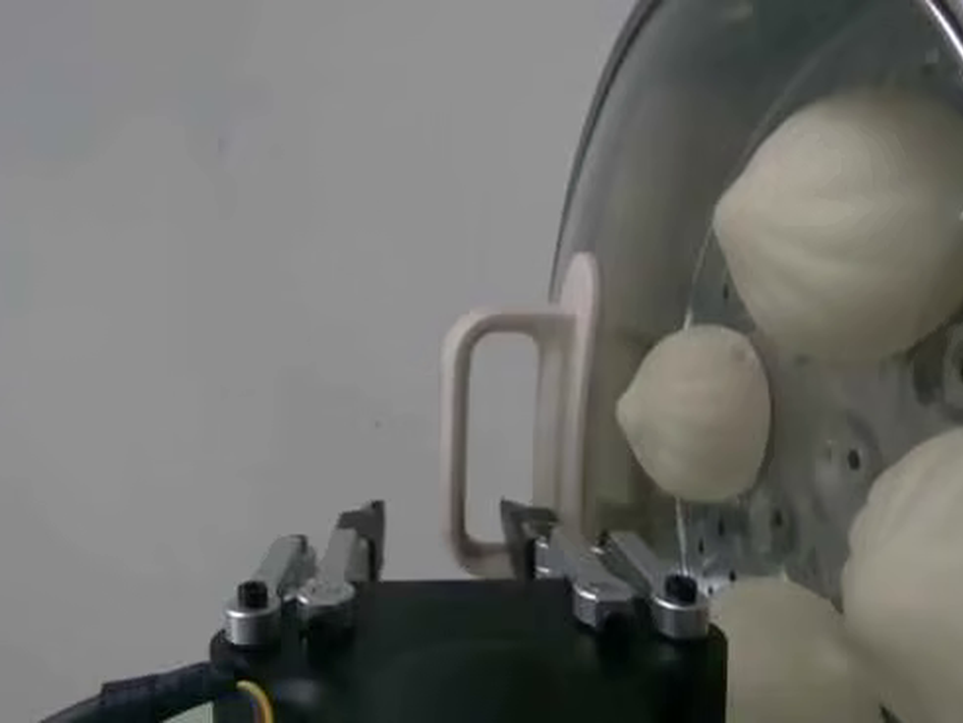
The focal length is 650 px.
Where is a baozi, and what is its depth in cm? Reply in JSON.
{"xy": [849, 199], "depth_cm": 17.1}
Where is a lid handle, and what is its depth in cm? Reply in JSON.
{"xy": [482, 437], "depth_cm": 55.1}
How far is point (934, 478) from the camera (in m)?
0.140
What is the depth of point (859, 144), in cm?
17.3
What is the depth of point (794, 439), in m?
0.249
